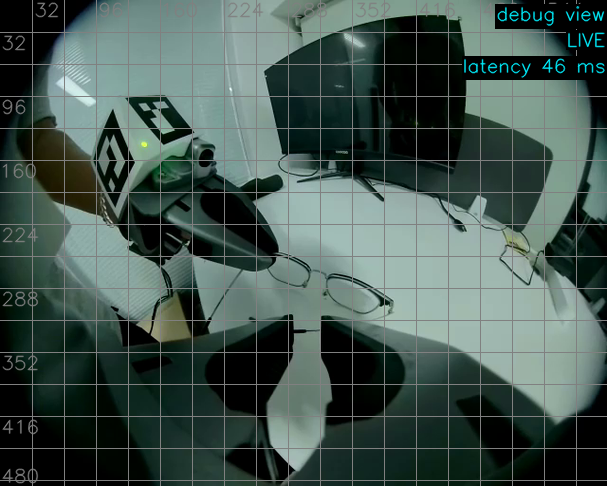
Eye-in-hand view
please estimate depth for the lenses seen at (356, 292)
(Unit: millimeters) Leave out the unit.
171
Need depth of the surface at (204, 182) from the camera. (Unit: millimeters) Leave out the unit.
127
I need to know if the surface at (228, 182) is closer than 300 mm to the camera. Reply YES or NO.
YES
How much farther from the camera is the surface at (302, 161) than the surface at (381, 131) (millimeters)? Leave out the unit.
432
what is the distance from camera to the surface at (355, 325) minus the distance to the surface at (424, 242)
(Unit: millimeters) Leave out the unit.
-134
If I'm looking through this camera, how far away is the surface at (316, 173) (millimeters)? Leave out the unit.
614
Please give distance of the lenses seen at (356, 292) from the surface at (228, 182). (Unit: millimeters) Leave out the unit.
212
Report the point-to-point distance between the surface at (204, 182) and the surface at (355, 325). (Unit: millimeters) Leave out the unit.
189
